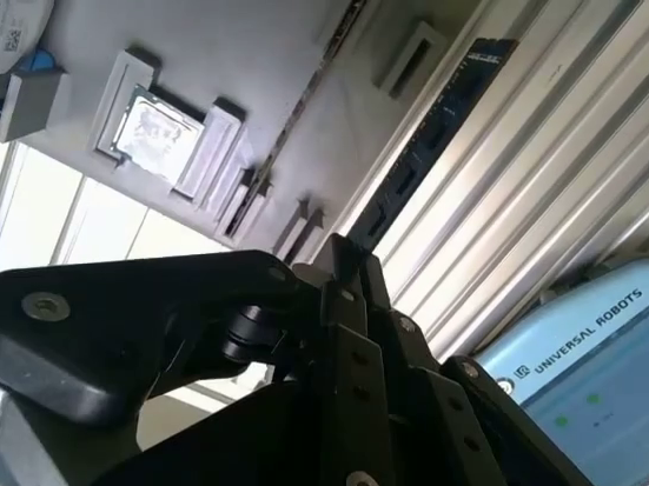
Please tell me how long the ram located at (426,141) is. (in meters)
approx. 0.071 meters

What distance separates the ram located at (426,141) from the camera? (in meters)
approx. 0.137 meters

